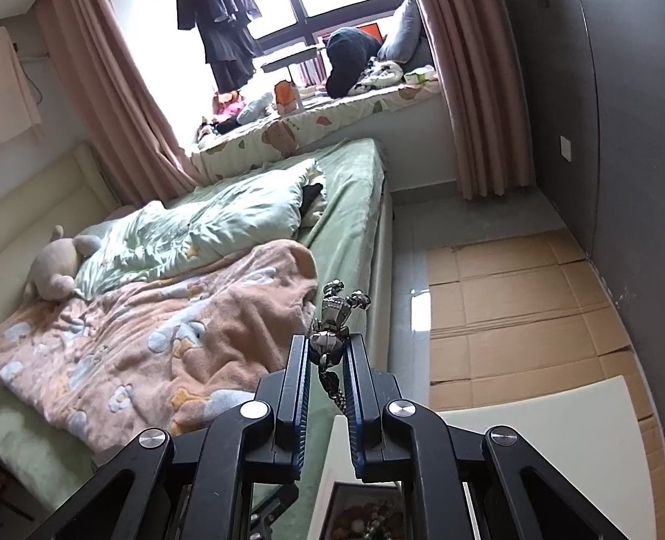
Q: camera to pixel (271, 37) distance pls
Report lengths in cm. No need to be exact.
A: 211 centimetres
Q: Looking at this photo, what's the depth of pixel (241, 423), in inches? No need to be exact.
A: 3 inches
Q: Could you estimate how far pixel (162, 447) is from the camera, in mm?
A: 61 millimetres
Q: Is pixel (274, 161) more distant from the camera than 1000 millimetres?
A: Yes
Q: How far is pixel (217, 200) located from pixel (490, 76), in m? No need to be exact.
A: 1.25 metres
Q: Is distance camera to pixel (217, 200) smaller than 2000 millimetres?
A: Yes
